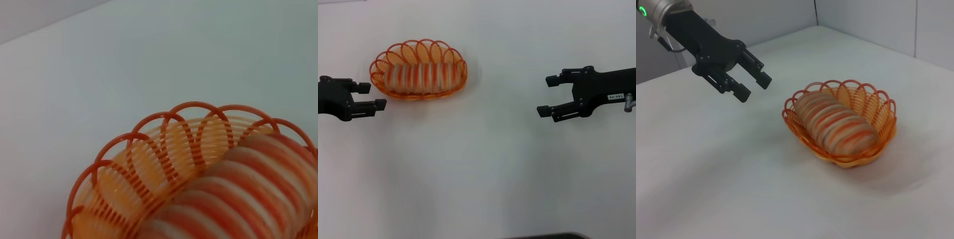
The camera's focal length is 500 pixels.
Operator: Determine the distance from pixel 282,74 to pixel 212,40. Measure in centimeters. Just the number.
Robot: 7.9
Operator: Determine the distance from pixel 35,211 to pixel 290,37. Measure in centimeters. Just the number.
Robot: 31.9
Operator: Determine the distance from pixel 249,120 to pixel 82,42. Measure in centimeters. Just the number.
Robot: 17.5
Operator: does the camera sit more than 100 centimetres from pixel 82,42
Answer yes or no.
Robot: no
